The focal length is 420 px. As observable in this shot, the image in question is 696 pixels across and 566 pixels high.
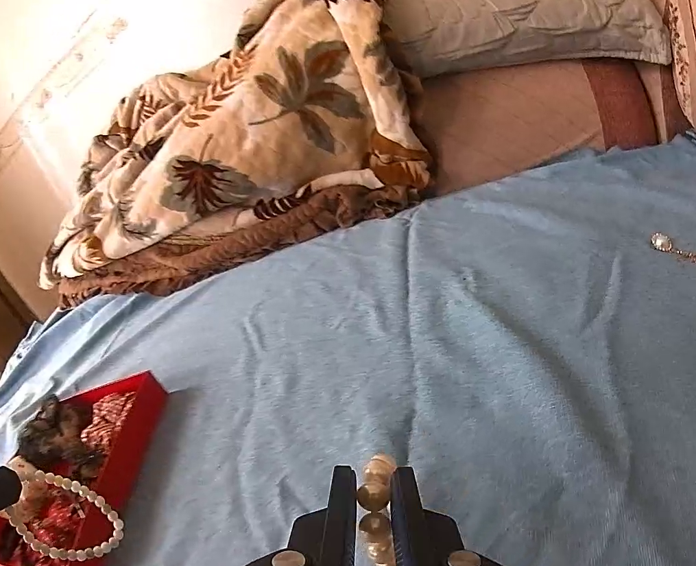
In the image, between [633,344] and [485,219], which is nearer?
[633,344]

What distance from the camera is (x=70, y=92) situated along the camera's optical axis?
0.821 metres

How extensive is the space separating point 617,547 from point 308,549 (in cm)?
16.4

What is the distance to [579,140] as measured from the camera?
0.495m

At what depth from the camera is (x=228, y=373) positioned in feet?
1.284

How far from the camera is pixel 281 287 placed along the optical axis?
1.594ft

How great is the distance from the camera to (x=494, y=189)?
1.638 feet

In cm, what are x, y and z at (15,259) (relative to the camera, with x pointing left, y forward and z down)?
(111.6, 109.9, -14.7)

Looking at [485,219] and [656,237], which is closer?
[656,237]

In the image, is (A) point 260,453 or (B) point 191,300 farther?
(B) point 191,300

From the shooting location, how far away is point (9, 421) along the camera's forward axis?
1.610 ft

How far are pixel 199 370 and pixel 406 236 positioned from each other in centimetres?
27.0

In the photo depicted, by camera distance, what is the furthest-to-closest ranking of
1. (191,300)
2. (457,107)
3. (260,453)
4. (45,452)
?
(191,300) > (457,107) > (45,452) > (260,453)

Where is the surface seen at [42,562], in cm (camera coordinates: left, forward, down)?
(26.9, 22.6, 21.6)

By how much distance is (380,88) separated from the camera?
1.504 ft

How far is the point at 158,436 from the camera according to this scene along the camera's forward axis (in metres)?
0.355

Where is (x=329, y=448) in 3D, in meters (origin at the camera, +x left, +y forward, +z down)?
(0.013, 0.271, 0.112)

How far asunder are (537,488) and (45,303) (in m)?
1.517

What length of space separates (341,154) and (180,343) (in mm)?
317

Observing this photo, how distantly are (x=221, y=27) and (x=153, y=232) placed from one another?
48.1 centimetres

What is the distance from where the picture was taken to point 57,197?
0.997m

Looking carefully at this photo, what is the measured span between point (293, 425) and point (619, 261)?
11.76 inches

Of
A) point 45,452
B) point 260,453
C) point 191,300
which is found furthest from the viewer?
point 191,300
